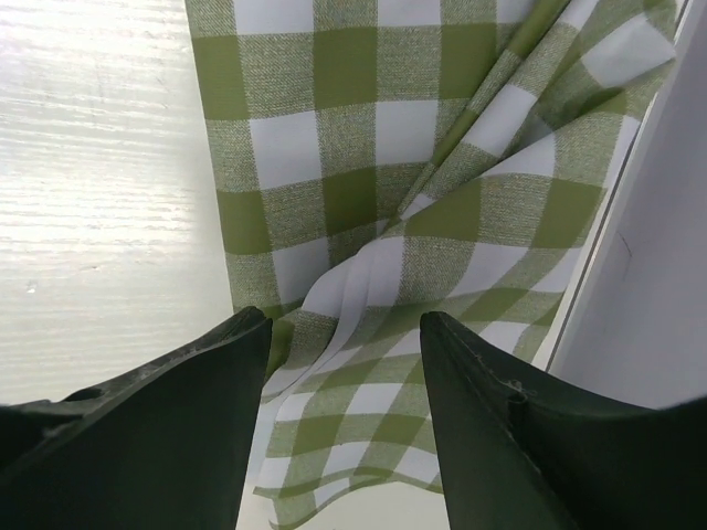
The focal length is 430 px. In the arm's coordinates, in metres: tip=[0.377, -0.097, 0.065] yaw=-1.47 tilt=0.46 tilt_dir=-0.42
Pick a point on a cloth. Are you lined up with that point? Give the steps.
Cloth: at (418, 155)
Spot straight below the gripper: (345, 320)
Offset right in the picture: about 0.040 m
Offset up in the picture: about 0.045 m
Picture right, in the arm's axes = (cos(yaw), sin(yaw)) = (cos(-1.47), sin(-1.47)) = (0.101, -0.995)
Picture up, in the arm's axes = (-sin(yaw), cos(yaw)) = (0.995, 0.101)
Move = offset right * picture right + offset up * picture up = 0.040 * (0.101, -0.995) + 0.045 * (0.995, 0.101) = (0.049, -0.035) m
Goal = tip + move = (0.377, -0.097) + (0.049, -0.035) = (0.426, -0.132) m
Length of the move = sqrt(0.049^2 + (-0.035)^2) = 0.060 m
Lined up (within 0.02 m)? 0.060 >= 0.02, so no
